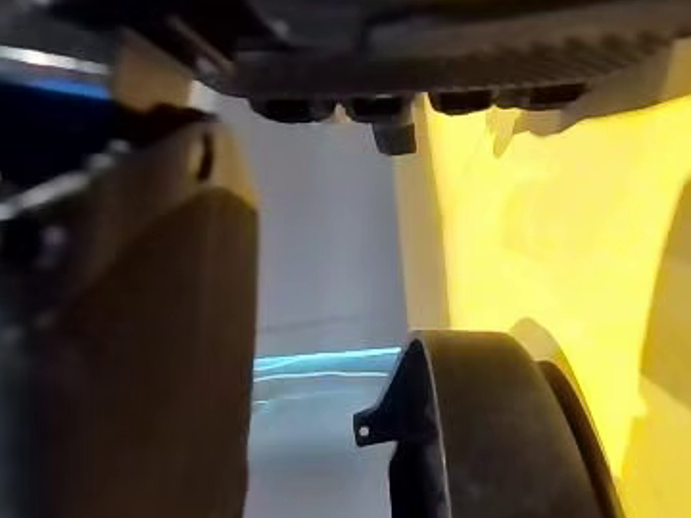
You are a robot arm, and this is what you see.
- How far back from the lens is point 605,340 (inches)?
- 5.8 inches or so.
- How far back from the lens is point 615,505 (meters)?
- 0.142 meters.
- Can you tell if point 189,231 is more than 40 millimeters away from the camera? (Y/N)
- Y
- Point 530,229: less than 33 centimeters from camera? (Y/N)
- Y
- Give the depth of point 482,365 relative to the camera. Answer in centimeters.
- Maybe 17.1 centimeters.
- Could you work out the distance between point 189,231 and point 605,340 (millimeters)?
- About 121 millimeters, straight-line.
